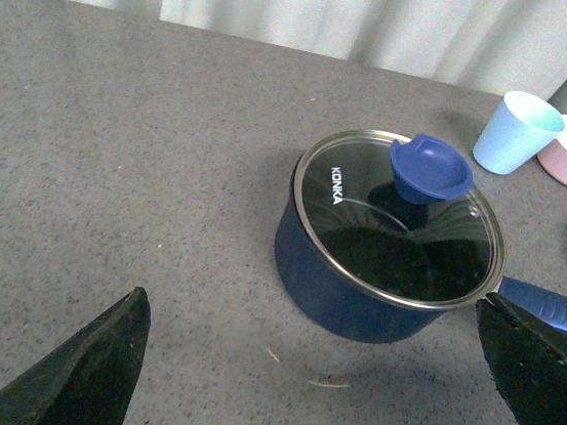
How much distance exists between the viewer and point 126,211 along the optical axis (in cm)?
35.4

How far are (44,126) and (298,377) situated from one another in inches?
13.25

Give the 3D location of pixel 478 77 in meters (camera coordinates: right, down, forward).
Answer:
(0.317, -0.220, 0.674)

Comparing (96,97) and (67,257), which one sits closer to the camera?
(67,257)

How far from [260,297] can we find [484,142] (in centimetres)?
36.7

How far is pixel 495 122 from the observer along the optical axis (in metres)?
0.504

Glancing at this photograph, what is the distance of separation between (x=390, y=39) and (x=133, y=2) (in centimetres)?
36.8

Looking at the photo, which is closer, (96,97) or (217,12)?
(96,97)

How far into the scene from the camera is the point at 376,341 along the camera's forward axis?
1.050 ft

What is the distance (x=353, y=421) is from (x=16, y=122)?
1.327 feet

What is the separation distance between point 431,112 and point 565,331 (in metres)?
0.383

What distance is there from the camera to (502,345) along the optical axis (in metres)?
0.091

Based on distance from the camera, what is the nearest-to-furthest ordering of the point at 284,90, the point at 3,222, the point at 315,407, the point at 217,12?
the point at 315,407 < the point at 3,222 < the point at 284,90 < the point at 217,12

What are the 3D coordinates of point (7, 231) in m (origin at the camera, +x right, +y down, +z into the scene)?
(-0.218, 0.015, 0.315)

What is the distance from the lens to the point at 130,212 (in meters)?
0.354

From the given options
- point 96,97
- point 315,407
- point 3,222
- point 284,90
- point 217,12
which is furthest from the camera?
point 217,12

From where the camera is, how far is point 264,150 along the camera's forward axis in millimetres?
451

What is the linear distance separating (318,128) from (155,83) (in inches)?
7.93

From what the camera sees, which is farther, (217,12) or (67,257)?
(217,12)

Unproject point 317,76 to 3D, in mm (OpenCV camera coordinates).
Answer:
(47, -191, 576)

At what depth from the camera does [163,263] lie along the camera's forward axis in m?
0.331

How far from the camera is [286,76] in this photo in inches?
21.88

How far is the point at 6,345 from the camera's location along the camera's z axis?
0.263 meters
